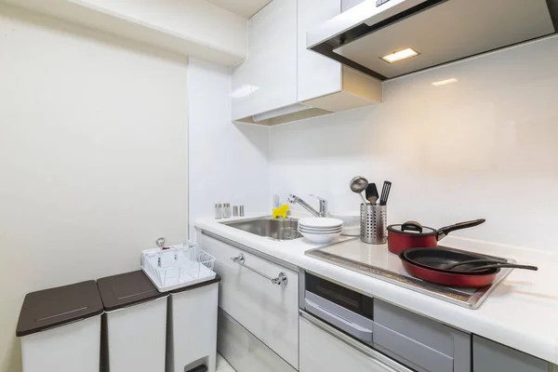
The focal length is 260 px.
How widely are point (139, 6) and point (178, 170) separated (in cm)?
93

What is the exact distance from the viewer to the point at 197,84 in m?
1.83

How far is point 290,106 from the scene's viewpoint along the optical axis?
1577 mm

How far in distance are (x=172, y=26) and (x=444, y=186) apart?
167cm

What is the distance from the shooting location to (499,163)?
3.42 feet

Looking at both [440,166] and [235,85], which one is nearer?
[440,166]

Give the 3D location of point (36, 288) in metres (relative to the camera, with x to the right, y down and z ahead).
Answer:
(-1.23, 0.52, 1.32)

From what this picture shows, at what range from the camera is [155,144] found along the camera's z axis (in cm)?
167

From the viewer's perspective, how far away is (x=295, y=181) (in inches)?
77.0

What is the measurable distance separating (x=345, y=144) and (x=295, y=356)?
1150mm

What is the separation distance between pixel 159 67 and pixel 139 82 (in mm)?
165

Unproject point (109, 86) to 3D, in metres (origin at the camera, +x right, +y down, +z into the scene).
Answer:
(-0.98, -0.58, 1.51)

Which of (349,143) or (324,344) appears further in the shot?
(349,143)

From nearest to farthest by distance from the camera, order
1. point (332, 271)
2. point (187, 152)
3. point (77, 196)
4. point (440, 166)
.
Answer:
point (332, 271)
point (440, 166)
point (77, 196)
point (187, 152)

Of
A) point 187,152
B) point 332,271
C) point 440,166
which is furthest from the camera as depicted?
point 187,152

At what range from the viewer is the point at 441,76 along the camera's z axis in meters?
1.19

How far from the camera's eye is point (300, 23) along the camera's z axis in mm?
1403

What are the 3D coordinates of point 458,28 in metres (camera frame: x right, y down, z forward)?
(0.61, -0.53, 0.88)

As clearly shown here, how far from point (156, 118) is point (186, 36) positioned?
53cm

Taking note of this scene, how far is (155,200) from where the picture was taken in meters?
1.68

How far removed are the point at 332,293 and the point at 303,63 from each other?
1123 mm

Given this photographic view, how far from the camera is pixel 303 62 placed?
137 cm

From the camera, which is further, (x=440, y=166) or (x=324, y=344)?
(x=440, y=166)
